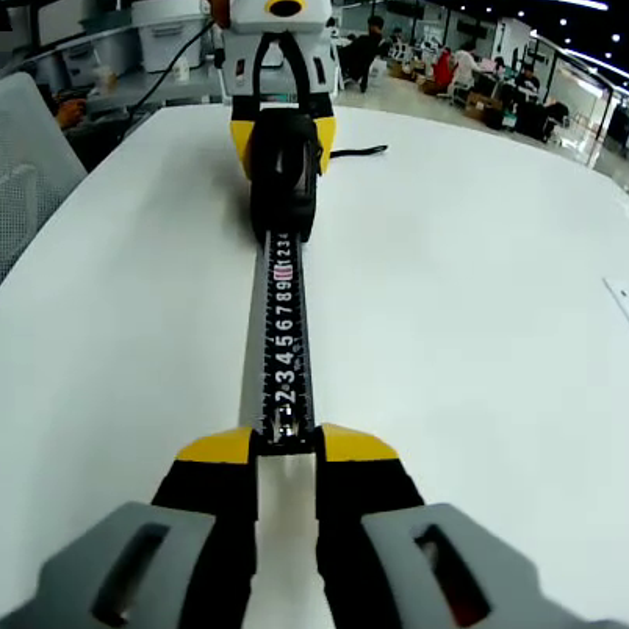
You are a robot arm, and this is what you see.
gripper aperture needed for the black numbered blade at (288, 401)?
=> about 1.9 centimeters
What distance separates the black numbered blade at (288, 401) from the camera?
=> about 12.8 centimeters
